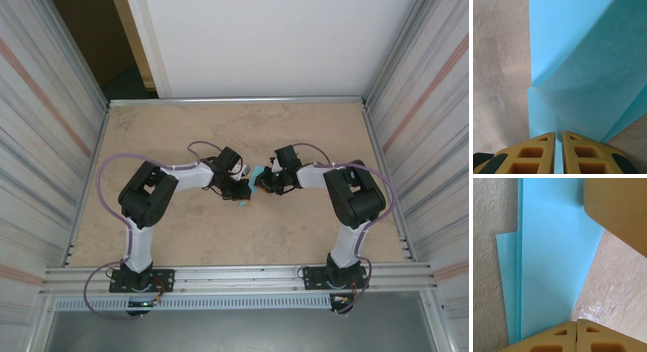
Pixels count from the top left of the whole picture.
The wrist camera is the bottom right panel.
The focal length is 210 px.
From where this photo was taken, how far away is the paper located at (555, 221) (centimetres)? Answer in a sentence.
The estimated depth of the paper located at (555, 221) from the camera is 7.5cm.
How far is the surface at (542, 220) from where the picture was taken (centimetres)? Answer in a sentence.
Along the camera's viewing axis, the surface at (542, 220) is 7.3cm out.
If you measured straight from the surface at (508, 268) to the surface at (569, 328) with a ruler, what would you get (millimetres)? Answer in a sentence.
The straight-line distance between the surface at (508, 268) and the surface at (569, 328) is 34mm.
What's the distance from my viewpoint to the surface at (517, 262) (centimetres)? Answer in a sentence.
The range from the camera to the surface at (517, 262) is 7.3cm.
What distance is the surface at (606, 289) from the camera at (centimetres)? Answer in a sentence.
From where the picture was taken, the surface at (606, 289) is about 10.6cm away.
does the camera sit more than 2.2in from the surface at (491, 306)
Yes.
